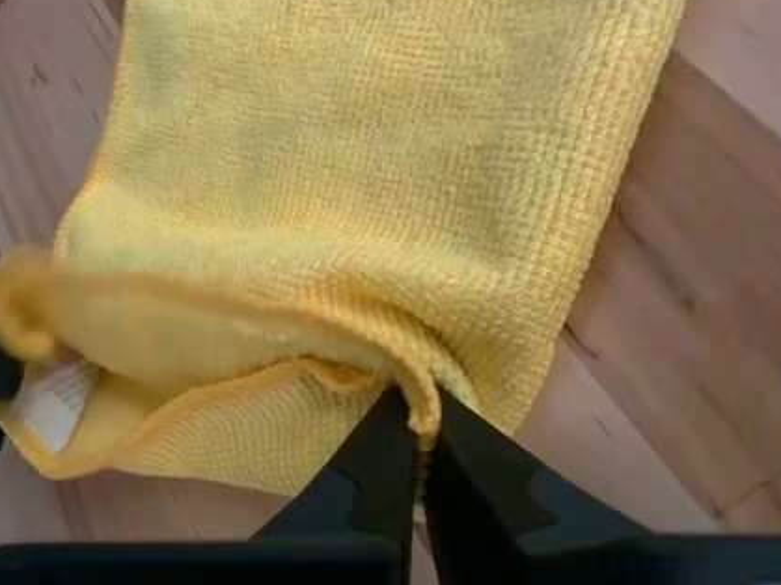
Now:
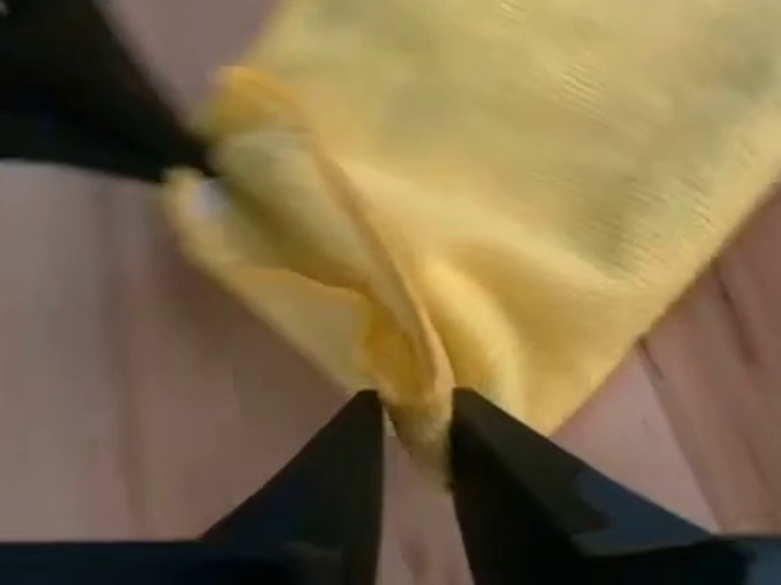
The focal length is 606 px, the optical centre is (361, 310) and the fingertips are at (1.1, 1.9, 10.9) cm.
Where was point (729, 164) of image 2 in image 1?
[588, 94]
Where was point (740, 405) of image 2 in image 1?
[691, 360]
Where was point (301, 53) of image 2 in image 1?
[140, 133]
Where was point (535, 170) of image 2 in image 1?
[394, 173]
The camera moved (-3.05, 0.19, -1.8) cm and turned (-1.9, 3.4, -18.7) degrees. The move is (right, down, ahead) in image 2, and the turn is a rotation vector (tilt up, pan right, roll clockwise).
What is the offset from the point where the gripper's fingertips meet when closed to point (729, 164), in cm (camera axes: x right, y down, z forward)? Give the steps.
Match in image 1: (588, 94)
Lens distortion: small
Without the rotation = (588, 94) rotated by (1.9, -3.4, 18.7) degrees = (610, 155)
Disparity in x = 610 - 729 = -119 px
Pixels from centre = 610 - 361 = 249 px
Depth = (focal length * move right - pixels from centre * move ahead) / disparity = (606 * (-3.05) - 249 * (-1.8)) / (-119) = (-1848.3 - (-448.2)) / (-119) = -1400.1 / (-119) = 11.8 cm
Right of the camera = (x - centre x) * depth / focal length = (729 - 361) * 11.8 / 606 = 7.2 cm
Down from the camera = (y - centre y) * depth / focal length = (164 - 310) * 11.8 / 606 = -2.8 cm
Offset = (right, down, depth) - fingertips = (7.2, -2.8, 11.8) - (1.1, 1.9, 10.9) = (6.1, -4.7, 0.9) cm
Between the fingers? no
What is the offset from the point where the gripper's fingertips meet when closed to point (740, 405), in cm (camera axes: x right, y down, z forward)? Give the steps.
Match in image 1: (691, 360)
Lens distortion: small
Without the rotation = (691, 360) rotated by (1.9, -3.4, 18.7) degrees = (616, 433)
Disparity in x = 616 - 740 = -124 px
Pixels from centre = 616 - 361 = 255 px
Depth = (focal length * move right - pixels from centre * move ahead) / disparity = (606 * (-3.05) - 255 * (-1.8)) / (-124) = (-1848.3 - (-459)) / (-124) = -1389.3 / (-124) = 11.2 cm
Right of the camera = (x - centre x) * depth / focal length = (740 - 361) * 11.2 / 606 = 7.0 cm
Down from the camera = (y - centre y) * depth / focal length = (405 - 310) * 11.2 / 606 = 1.8 cm
Offset = (right, down, depth) - fingertips = (7.0, 1.8, 11.2) - (1.1, 1.9, 10.9) = (5.9, -0.1, 0.3) cm
Between the fingers? no
